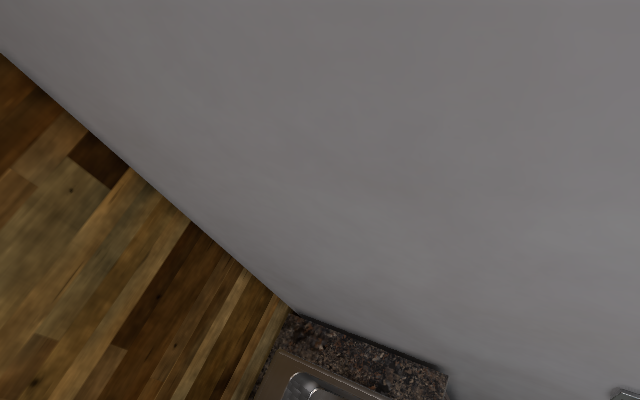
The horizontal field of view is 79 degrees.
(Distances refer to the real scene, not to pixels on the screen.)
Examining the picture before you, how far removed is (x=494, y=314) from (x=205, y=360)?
32.95 inches

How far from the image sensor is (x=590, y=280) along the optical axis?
444 millimetres

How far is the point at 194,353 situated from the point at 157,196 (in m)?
0.479

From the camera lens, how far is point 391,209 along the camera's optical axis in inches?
19.78

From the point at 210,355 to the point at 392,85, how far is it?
1066 millimetres

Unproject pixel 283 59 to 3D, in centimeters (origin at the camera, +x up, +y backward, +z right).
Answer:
(12.8, -35.3, -3.3)

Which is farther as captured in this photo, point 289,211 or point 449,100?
point 289,211

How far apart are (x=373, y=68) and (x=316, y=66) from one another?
5.4cm

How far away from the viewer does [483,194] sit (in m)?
0.395

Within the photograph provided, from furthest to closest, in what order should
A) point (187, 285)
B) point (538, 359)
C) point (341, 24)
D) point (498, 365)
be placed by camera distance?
point (187, 285), point (498, 365), point (538, 359), point (341, 24)

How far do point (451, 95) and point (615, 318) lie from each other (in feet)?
1.322

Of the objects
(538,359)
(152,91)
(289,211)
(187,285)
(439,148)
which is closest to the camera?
(439,148)

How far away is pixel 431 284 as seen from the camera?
26.10 inches

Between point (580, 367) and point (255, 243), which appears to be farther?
point (255, 243)

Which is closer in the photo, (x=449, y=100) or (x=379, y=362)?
(x=449, y=100)

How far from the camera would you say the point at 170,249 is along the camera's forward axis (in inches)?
37.80

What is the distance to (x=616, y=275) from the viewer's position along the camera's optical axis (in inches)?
16.31

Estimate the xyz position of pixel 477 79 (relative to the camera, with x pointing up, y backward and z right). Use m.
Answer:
(0.088, -0.284, 0.115)

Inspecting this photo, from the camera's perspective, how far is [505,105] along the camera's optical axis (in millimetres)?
293

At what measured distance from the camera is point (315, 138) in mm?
439

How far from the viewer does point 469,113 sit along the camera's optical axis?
314 millimetres

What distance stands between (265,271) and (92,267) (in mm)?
461

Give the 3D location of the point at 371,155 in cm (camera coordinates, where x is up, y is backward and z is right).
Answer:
(4.8, -42.1, 5.6)
